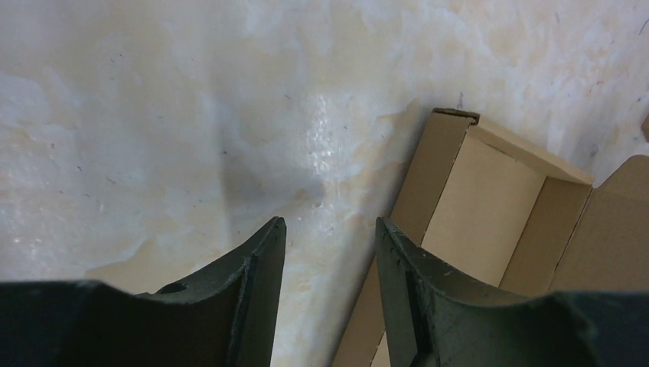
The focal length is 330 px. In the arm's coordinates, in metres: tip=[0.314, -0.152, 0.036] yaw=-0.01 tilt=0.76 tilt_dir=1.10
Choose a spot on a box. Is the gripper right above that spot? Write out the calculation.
Box: pixel (501, 208)
Where the gripper would land: (311, 212)
Offset right in the picture ≈ 0.143 m
Offset up in the picture ≈ -0.014 m
Picture right, in the arm's axes = (cos(yaw), sin(yaw)) = (cos(-0.01), sin(-0.01)) = (1.000, -0.010)
Picture up, in the arm's axes = (-sin(yaw), cos(yaw)) = (0.010, 1.000)
Move = offset right × picture right + offset up × picture up = 0.143 × (1.000, -0.010) + (-0.014) × (0.010, 1.000) = (0.143, -0.015) m
Target = tip + move = (0.314, -0.152) + (0.143, -0.015) = (0.457, -0.167) m
Distance to move = √(0.143² + (-0.015)²) = 0.144 m
Lined up (within 0.02 m)? 0.144 ≥ 0.02, so no
